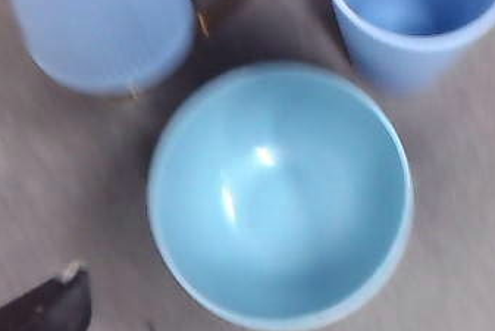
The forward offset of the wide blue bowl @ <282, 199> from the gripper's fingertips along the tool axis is 21.6 centimeters.
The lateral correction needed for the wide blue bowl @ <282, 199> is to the left.
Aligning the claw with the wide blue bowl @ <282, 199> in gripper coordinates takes 3.0 centimeters left and 9.3 centimeters down.
